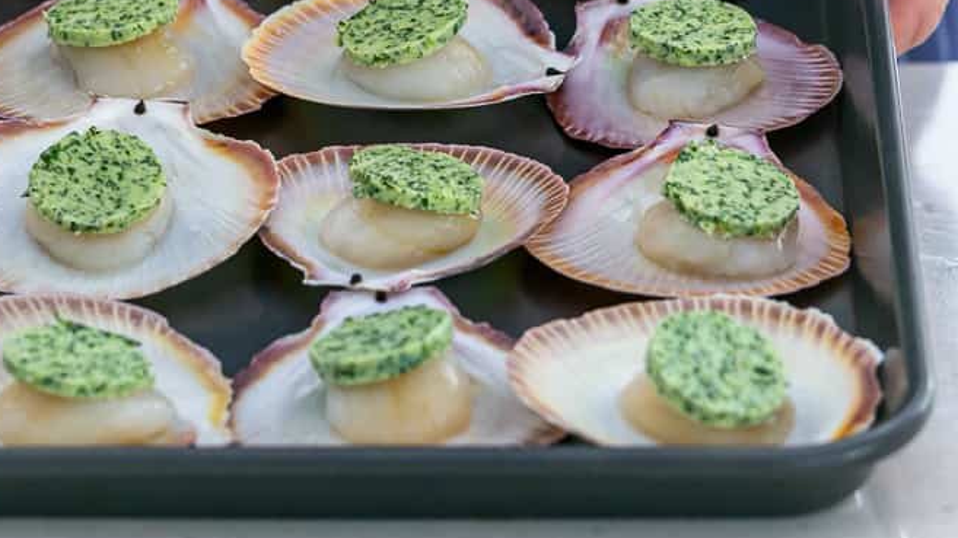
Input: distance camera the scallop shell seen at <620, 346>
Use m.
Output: Roughly 0.804 m
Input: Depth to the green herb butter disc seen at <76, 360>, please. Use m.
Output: Roughly 0.778 m
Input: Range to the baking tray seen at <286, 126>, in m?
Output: Roughly 0.925 m
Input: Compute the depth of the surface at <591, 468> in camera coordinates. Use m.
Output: Roughly 0.746 m
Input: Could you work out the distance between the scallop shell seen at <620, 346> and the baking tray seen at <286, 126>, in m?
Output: Roughly 0.154 m
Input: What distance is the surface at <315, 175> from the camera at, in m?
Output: Roughly 0.886 m
